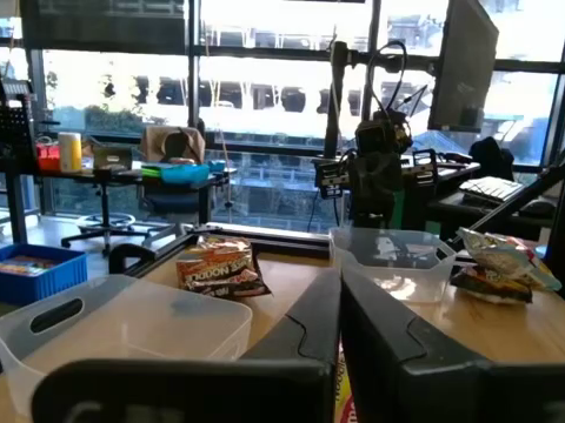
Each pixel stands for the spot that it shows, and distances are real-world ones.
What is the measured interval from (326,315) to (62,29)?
394.9 centimetres

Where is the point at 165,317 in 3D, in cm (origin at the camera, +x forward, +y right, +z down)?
(42.1, -12.7, 11.7)

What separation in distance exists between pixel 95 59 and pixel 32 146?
1.494 m

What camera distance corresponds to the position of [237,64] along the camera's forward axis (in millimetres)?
3135

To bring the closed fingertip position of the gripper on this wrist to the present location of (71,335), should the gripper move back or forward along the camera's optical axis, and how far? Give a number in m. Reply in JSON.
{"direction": "forward", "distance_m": 0.300}

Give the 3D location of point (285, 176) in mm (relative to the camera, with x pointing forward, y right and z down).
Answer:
(3256, 30, -294)

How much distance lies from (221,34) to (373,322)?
334.8 cm

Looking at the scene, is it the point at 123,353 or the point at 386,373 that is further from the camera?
the point at 123,353

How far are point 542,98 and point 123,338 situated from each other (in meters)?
3.456

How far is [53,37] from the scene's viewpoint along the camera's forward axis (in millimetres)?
3252

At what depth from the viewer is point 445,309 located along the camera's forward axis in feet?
1.900

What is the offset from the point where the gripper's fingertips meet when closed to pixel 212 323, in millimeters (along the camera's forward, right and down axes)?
(296, -89, 98)

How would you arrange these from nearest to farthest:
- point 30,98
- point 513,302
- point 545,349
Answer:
1. point 545,349
2. point 513,302
3. point 30,98

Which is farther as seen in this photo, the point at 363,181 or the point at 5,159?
the point at 5,159

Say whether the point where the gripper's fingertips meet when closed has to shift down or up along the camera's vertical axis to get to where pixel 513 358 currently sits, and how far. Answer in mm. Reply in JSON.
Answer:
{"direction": "down", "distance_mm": 163}

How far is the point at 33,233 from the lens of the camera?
3.324m

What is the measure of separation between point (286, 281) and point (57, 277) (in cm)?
220.0

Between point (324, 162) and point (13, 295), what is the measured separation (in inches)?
93.75

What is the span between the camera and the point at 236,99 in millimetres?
3210

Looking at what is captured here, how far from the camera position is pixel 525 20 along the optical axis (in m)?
2.747

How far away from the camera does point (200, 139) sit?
3325 mm

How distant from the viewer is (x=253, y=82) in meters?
3.156

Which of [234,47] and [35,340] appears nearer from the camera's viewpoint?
[35,340]

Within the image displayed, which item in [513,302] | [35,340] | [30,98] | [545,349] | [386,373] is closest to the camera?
[386,373]

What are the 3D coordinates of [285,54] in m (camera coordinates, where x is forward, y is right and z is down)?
(3.056, 0.028, -1.255)

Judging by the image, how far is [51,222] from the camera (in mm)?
3651

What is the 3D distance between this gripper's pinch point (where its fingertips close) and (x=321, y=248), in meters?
0.682
